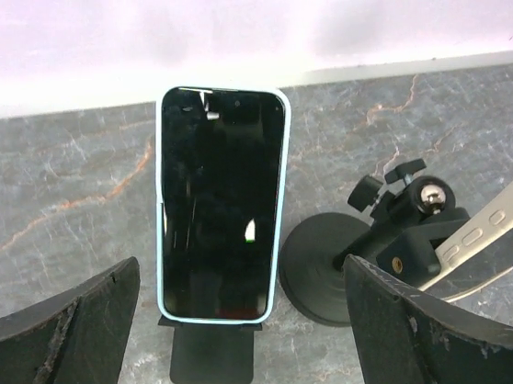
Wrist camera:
Measured only along the gripper's pointing direction, how far away from the fingertips is the black phone stand at <210, 354>?
Answer:
3.2 cm
What's the sideways correction so the jaws line up with the black phone stand at <210, 354>?
Answer:
left 2.9 cm
